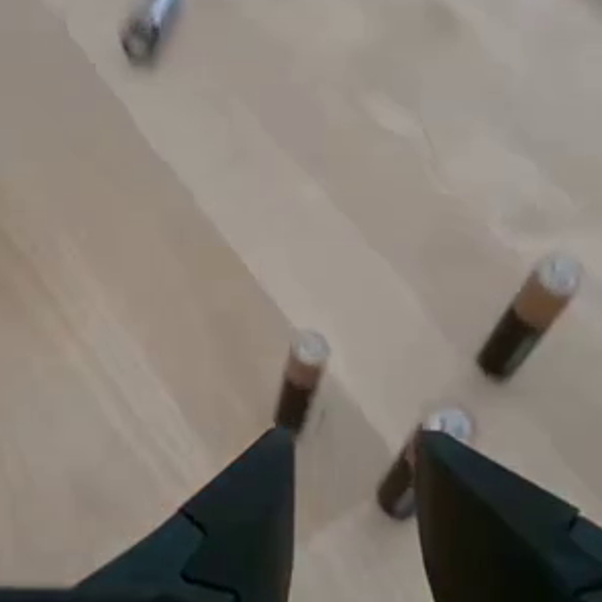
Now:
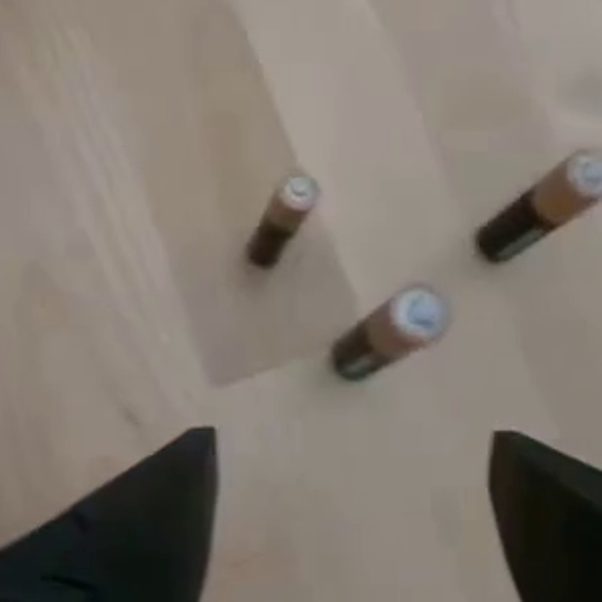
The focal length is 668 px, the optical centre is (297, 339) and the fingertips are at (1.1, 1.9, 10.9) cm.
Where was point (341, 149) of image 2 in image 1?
[335, 313]
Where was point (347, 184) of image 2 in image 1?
[350, 340]
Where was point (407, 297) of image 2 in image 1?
[434, 416]
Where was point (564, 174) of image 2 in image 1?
[536, 280]
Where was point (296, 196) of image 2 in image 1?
[309, 356]
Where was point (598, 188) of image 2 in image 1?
[569, 284]
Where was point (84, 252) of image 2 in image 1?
[122, 450]
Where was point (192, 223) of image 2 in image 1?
[218, 407]
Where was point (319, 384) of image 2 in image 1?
[373, 529]
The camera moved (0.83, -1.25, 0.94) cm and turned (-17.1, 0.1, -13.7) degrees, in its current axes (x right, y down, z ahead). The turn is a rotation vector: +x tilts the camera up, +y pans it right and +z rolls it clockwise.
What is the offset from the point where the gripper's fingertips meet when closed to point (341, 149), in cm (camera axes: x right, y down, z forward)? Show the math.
Match in image 1: (335, 313)
Lens distortion: small
With the camera's turn undone = (335, 313) rotated by (17.1, -0.1, 13.7) degrees = (366, 117)
Shift in y = 117 - 149 = -32 px
Pixels from centre = 117 - 339 = -222 px
Depth = (focal length * move down - pixels from centre * move ahead) / shift = (668 * (-1.25) - (-222) * 0.94) / (-32) = (-835 - (-208.68)) / (-32) = -626.32 / (-32) = 19.6 cm
Right of the camera = (x - centre x) * depth / focal length = (341 - 297) * 19.6 / 668 = 1.3 cm
Down from the camera = (y - centre y) * depth / focal length = (149 - 339) * 19.6 / 668 = -5.6 cm
Offset = (right, down, depth) - fingertips = (1.3, -5.6, 19.6) - (1.1, 1.9, 10.9) = (0.2, -7.5, 8.7) cm
Is that point where the fingertips would close? no
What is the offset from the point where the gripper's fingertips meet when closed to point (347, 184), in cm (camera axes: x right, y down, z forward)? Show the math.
Match in image 1: (350, 340)
Lens distortion: small
With the camera's turn undone = (350, 340) rotated by (17.1, -0.1, 13.7) degrees = (374, 150)
Shift in y = 150 - 184 = -34 px
Pixels from centre = 150 - 339 = -189 px
Depth = (focal length * move down - pixels from centre * move ahead) / shift = (668 * (-1.25) - (-189) * 0.94) / (-34) = (-835 - (-177.66)) / (-34) = -657.34 / (-34) = 19.3 cm
Right of the camera = (x - centre x) * depth / focal length = (347 - 297) * 19.3 / 668 = 1.4 cm
Down from the camera = (y - centre y) * depth / focal length = (184 - 339) * 19.3 / 668 = -4.5 cm
Offset = (right, down, depth) - fingertips = (1.4, -4.5, 19.3) - (1.1, 1.9, 10.9) = (0.3, -6.4, 8.4) cm
Is that point where the fingertips would close? no
